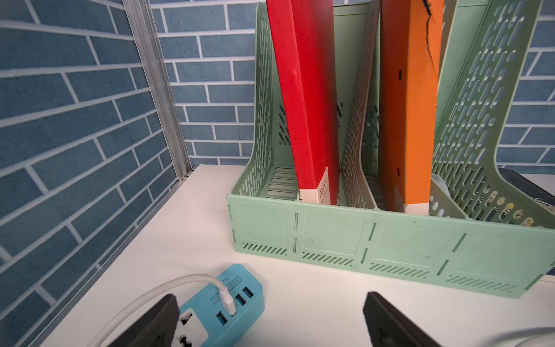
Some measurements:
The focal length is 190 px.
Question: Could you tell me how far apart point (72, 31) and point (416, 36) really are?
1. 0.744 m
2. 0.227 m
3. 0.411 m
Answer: 3

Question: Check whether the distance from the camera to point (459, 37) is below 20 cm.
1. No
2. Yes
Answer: 1

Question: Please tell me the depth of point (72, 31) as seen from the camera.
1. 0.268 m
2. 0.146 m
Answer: 1

